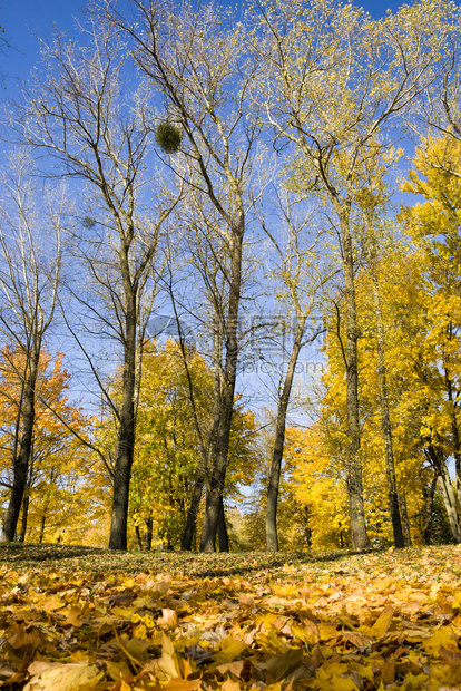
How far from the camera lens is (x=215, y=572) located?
507cm

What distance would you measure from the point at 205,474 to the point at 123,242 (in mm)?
6675

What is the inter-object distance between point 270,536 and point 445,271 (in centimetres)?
945

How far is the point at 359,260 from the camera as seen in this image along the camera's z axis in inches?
431

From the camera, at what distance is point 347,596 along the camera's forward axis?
264cm

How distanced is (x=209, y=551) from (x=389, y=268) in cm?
905

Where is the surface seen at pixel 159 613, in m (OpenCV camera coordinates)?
(-0.38, 1.43, 2.22)

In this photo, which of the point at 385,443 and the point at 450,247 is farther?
the point at 450,247

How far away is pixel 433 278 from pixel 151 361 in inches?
414

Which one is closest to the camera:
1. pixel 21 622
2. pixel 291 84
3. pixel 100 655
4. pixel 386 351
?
pixel 100 655

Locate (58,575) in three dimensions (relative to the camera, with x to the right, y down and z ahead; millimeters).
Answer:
(-1724, 2305, 4160)

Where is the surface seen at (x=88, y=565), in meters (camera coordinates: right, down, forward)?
(-1.99, 3.09, 5.83)

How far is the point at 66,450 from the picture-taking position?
1698 centimetres

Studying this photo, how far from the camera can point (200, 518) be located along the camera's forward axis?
1930 centimetres

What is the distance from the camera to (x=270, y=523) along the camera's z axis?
1234 cm

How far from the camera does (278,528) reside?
2284cm

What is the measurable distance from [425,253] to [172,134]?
325 inches

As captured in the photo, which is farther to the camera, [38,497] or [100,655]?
[38,497]

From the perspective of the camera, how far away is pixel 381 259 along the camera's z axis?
1141 cm

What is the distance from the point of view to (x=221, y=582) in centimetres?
334

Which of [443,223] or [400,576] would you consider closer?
[400,576]

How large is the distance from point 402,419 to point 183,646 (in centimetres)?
1108

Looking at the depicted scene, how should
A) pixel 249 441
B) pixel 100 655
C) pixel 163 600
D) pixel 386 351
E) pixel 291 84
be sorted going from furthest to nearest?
pixel 249 441 > pixel 386 351 > pixel 291 84 > pixel 163 600 > pixel 100 655
